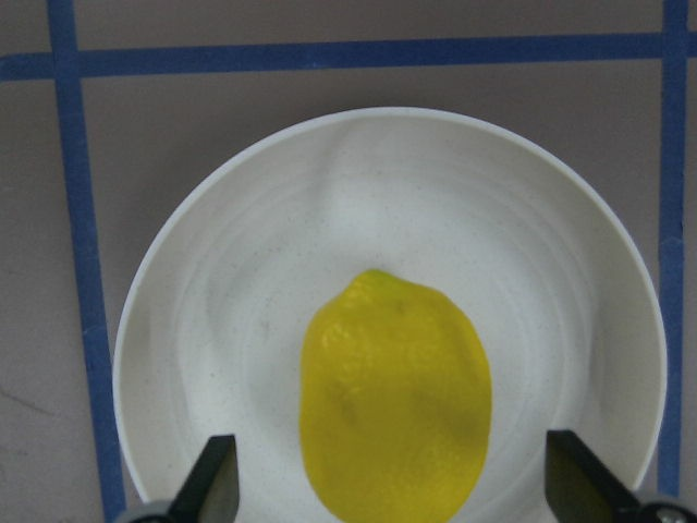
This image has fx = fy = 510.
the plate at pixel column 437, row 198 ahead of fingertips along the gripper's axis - 4.2 centimeters.
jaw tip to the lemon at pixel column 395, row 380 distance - 2.9 centimeters.
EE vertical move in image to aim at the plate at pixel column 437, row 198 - Up.
